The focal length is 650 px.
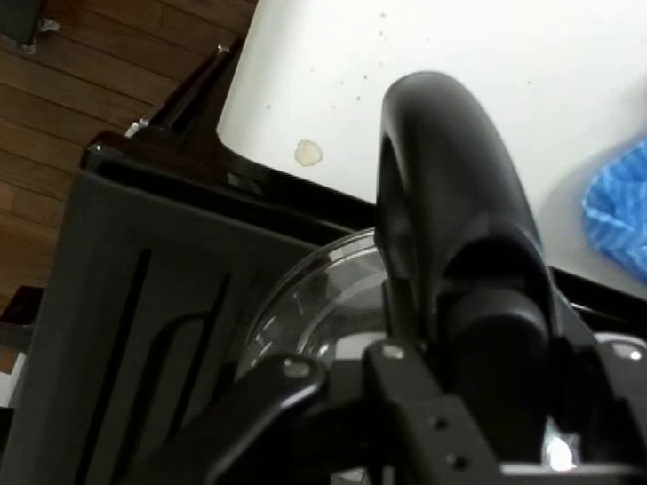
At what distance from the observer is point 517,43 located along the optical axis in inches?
11.36

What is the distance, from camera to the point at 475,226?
0.477 feet

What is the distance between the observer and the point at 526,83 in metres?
0.29

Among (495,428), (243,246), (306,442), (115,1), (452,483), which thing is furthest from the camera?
(115,1)

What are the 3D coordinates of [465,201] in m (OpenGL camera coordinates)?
(0.033, 0.010, -0.152)

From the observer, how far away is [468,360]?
136 mm

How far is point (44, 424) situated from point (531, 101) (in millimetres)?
271

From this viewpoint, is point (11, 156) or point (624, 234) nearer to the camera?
point (624, 234)

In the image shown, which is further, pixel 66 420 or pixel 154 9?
pixel 154 9

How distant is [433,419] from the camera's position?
97 millimetres

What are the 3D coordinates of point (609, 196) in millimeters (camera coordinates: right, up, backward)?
(137, 22, -307)

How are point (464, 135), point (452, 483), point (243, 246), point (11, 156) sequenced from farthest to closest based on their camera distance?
1. point (11, 156)
2. point (243, 246)
3. point (464, 135)
4. point (452, 483)

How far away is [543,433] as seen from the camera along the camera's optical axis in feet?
0.47

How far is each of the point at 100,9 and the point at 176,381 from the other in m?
0.99

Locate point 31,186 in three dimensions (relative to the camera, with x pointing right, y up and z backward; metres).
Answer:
(-0.555, 0.106, -1.269)

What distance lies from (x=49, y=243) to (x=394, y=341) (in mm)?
1311

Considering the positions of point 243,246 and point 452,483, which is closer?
point 452,483

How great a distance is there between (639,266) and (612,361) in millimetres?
222

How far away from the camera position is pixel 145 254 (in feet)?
0.96

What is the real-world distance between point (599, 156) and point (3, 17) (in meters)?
0.98

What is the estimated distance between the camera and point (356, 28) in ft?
0.93

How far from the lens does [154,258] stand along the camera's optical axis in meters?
0.30

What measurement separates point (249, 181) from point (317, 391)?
21.0 centimetres
